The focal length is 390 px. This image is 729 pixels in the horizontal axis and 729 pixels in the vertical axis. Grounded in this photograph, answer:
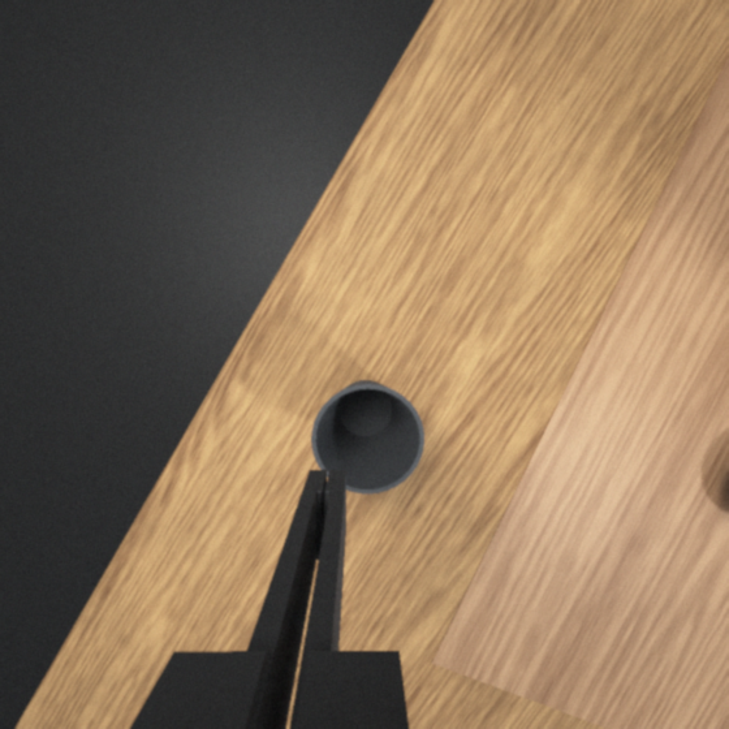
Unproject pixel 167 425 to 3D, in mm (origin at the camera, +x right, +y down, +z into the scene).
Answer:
(-583, 179, 1146)

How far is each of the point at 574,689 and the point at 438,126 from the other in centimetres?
51.7

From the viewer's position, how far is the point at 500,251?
318 millimetres

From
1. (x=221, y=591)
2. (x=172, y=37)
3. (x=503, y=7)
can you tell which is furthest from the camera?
(x=172, y=37)

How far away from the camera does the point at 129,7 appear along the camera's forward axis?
3.317 feet

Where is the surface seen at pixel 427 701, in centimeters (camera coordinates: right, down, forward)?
(6.0, 31.8, 36.6)

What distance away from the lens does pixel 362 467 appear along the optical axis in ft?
0.914

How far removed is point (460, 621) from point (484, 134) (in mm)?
421

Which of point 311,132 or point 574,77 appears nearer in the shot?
point 574,77

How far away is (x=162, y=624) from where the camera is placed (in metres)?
0.353

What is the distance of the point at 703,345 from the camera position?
32.9 cm

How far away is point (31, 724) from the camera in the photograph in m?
0.363

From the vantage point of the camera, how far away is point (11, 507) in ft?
3.836

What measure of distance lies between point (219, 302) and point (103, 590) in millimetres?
866

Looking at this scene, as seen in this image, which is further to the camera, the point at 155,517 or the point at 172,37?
the point at 172,37

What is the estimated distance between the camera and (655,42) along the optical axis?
0.300 m

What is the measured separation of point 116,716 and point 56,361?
105.6cm

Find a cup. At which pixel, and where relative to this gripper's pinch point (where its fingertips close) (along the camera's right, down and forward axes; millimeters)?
(369, 436), offset (18, 11, 183)
